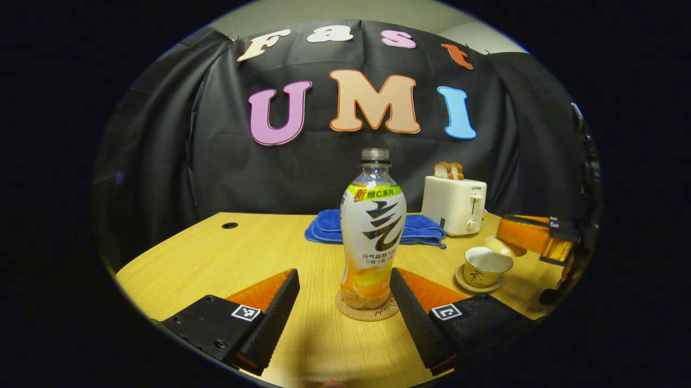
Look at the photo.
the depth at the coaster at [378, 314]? 15.8 centimeters
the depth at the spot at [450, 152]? 60.7 centimeters
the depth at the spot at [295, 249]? 34.7 centimeters
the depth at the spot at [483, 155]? 57.0 centimeters
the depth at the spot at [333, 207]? 66.1 centimeters
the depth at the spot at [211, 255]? 27.2 centimeters
